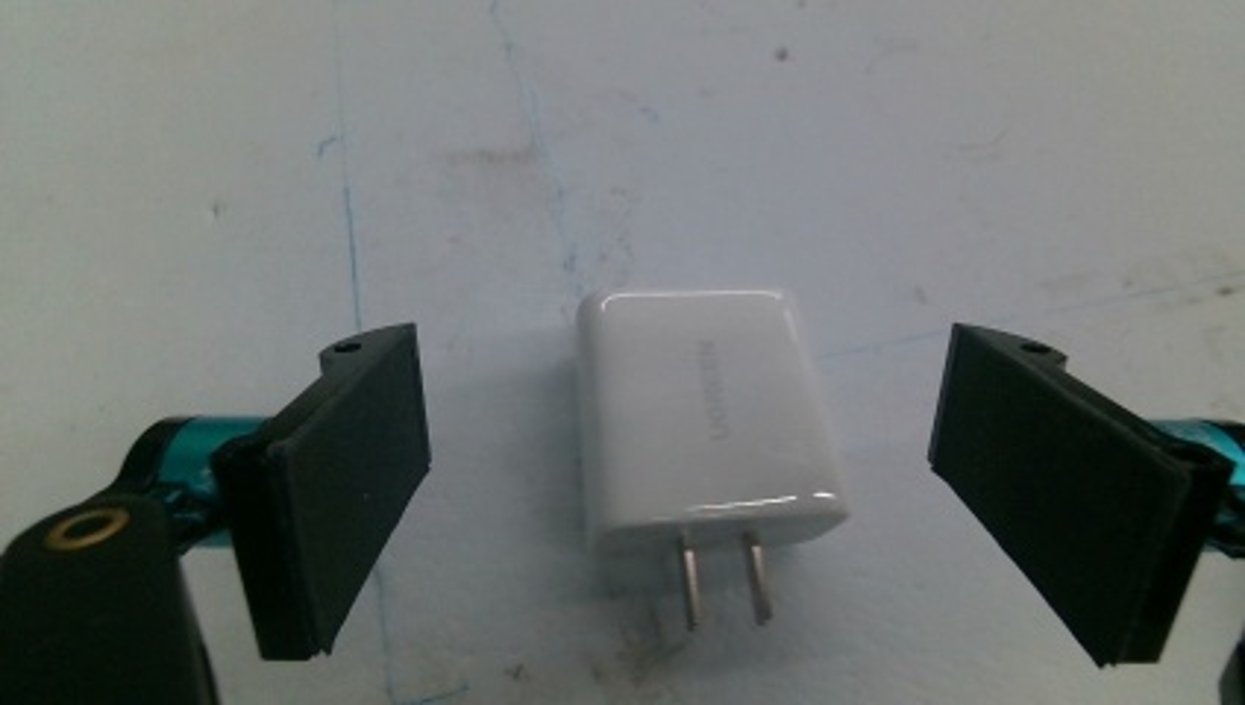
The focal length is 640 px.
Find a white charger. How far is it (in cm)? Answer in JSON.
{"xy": [712, 474], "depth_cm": 11.1}
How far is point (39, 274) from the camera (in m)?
0.149
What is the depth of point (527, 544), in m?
0.130
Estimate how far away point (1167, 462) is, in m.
0.065
